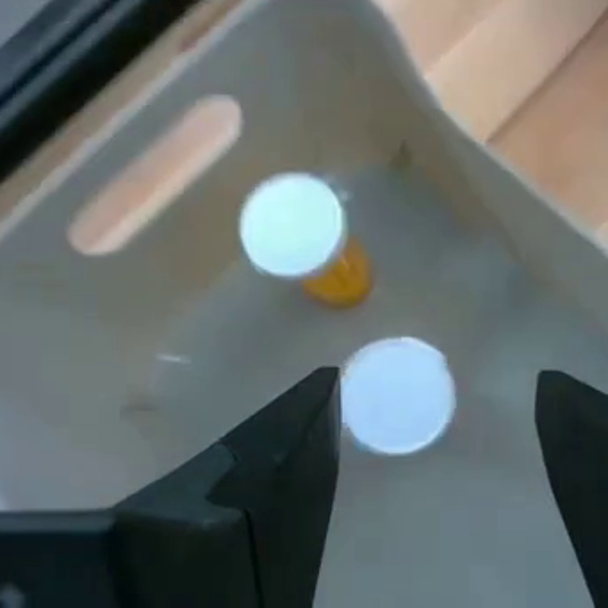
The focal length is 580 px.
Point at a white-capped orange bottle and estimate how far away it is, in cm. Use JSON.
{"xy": [400, 394], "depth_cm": 13.7}
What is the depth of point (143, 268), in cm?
17.6
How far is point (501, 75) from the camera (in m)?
0.219
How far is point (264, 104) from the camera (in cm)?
16.5
